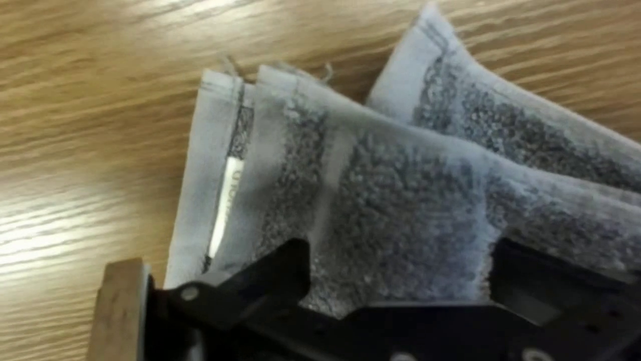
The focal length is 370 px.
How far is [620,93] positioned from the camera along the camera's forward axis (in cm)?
14.3

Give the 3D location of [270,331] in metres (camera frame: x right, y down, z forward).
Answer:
(-0.012, 0.035, 0.085)

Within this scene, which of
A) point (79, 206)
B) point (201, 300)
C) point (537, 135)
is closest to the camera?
point (201, 300)

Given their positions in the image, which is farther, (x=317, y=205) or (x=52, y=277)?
(x=52, y=277)

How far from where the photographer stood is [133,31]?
14.9 cm

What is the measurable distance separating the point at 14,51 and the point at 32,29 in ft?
0.042

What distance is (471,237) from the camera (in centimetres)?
15.2

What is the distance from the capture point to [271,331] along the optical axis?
0.085 m

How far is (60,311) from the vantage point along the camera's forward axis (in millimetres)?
186

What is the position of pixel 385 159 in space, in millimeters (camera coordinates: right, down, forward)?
(26, -9, 147)

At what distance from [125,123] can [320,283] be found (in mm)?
109

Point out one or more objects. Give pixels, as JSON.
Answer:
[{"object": "towel", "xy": [400, 200]}]

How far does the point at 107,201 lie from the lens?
168 mm

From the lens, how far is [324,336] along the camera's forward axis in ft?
0.257

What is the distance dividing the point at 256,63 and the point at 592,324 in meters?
0.136

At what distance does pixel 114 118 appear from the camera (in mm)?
158

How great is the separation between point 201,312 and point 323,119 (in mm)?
87

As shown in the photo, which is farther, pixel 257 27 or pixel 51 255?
pixel 51 255
